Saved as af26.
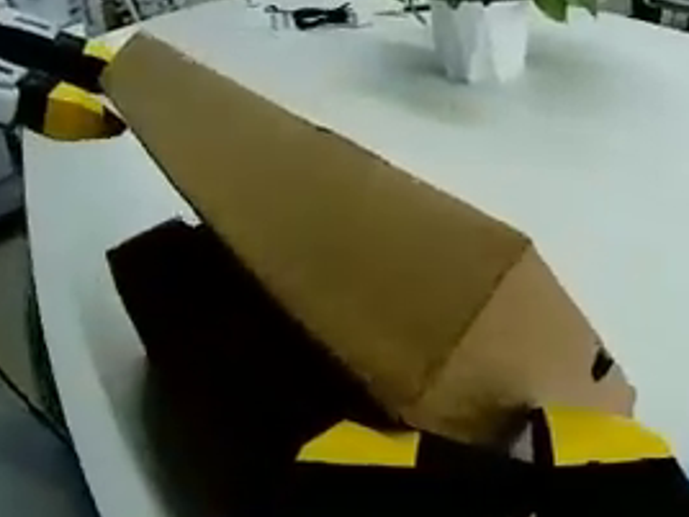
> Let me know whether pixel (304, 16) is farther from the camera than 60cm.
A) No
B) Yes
B
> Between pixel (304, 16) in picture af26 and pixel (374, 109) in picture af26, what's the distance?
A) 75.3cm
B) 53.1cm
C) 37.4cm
B
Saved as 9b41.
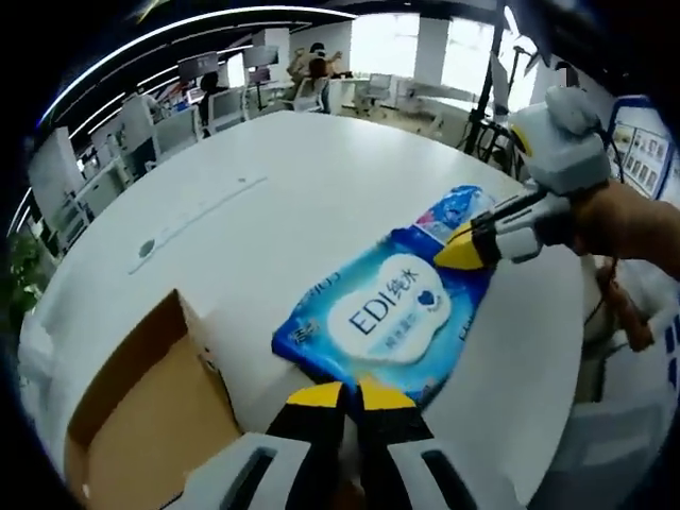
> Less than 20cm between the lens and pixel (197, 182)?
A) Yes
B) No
B
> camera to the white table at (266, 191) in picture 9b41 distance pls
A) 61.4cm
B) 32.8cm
B
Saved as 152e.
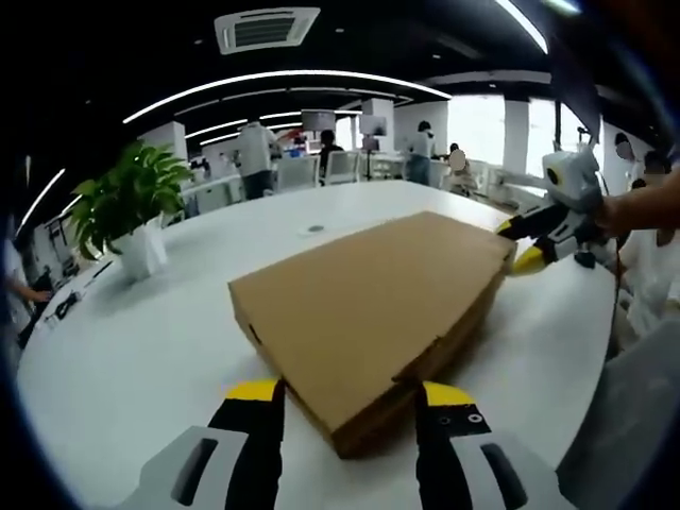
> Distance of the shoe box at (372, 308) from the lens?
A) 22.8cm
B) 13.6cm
B
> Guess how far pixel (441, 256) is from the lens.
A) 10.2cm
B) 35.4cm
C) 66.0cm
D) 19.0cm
D
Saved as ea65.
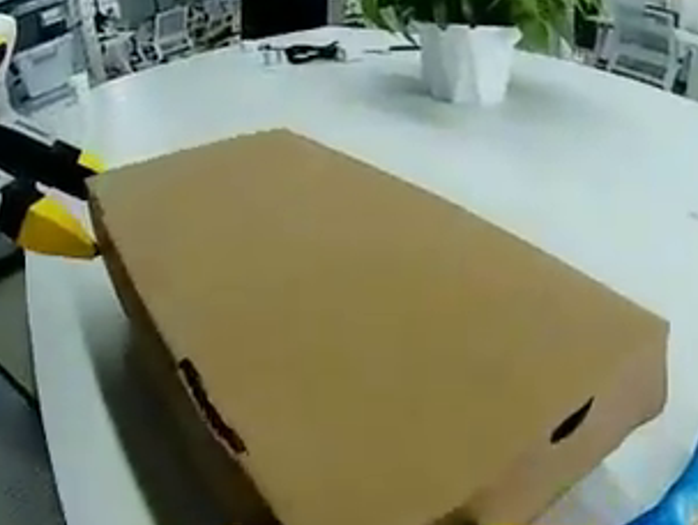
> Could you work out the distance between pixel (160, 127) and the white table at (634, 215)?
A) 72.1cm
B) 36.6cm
A
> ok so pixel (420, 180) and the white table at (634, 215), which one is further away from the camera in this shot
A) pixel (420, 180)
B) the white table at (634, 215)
A
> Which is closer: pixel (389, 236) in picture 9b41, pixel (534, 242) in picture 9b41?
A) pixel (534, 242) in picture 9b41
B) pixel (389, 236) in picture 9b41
A
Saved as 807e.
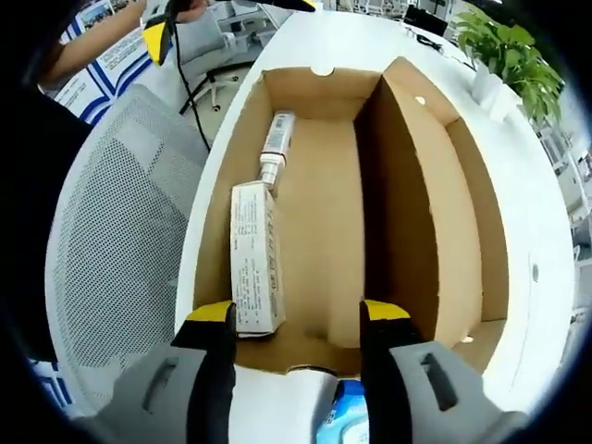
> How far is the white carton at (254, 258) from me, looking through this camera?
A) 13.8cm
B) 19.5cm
A
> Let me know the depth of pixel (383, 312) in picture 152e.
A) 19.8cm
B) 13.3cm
B
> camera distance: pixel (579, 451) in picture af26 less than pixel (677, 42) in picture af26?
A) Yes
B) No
A
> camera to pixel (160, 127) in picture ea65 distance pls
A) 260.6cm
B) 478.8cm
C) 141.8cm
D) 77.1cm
D
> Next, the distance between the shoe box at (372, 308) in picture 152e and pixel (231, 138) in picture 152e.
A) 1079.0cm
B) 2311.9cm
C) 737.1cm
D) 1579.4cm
C
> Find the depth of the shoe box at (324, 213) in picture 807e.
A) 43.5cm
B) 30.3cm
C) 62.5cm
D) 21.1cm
D
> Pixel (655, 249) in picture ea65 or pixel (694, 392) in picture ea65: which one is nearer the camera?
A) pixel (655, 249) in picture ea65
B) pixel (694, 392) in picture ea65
B
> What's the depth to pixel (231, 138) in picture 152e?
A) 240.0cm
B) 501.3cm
B
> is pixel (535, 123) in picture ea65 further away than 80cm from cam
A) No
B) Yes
A
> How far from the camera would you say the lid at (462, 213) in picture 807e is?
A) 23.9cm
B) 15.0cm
B
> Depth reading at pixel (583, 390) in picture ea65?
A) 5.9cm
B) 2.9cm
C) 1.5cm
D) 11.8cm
D
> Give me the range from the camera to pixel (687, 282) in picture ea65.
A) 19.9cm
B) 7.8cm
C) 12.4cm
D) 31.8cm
D
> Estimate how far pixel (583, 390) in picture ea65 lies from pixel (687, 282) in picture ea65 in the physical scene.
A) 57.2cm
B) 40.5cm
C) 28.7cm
C
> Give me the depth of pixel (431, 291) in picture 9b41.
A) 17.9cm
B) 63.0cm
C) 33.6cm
A
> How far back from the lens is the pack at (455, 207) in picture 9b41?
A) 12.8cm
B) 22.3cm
B
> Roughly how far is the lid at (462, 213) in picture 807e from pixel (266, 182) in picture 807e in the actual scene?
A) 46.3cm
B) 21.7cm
B
